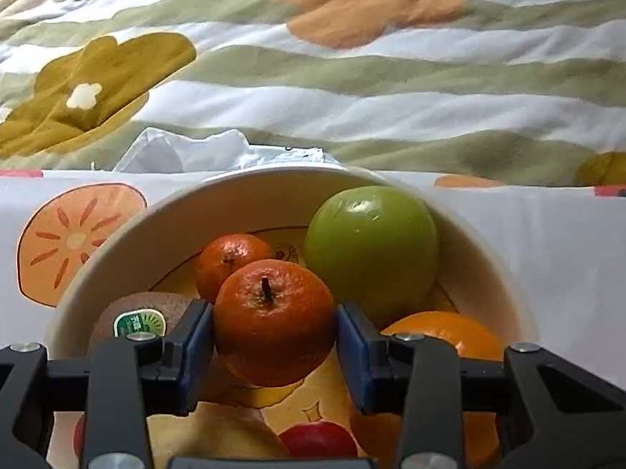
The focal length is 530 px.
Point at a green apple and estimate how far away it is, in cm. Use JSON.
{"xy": [371, 241], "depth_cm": 19.3}
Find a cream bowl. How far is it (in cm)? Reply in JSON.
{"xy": [135, 234], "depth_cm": 23.5}
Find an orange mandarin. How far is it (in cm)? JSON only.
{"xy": [275, 323], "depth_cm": 12.2}
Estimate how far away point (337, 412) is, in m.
0.20
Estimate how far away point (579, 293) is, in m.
0.21
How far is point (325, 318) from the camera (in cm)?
12.5
